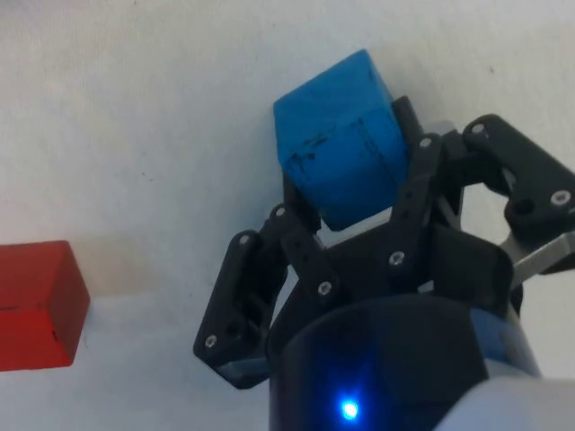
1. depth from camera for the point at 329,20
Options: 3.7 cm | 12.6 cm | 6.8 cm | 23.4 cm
23.4 cm
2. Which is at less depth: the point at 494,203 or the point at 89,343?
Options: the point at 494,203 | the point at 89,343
the point at 494,203
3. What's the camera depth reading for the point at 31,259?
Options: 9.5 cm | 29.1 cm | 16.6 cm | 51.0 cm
29.1 cm
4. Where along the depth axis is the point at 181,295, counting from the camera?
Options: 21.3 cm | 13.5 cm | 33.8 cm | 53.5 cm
33.8 cm
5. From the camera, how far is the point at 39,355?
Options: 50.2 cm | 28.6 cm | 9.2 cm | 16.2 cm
28.6 cm
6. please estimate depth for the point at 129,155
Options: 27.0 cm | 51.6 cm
27.0 cm
